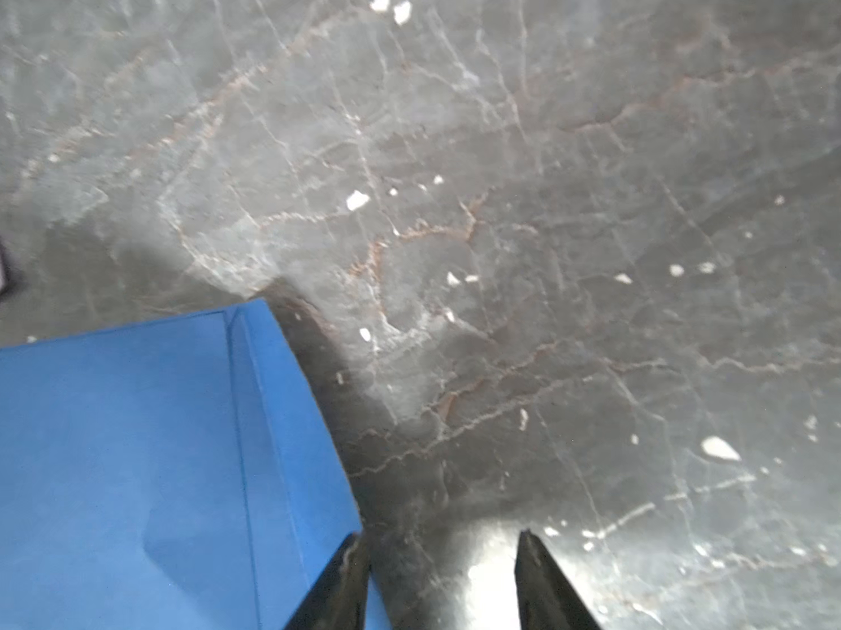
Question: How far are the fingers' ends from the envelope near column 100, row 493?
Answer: 90 millimetres

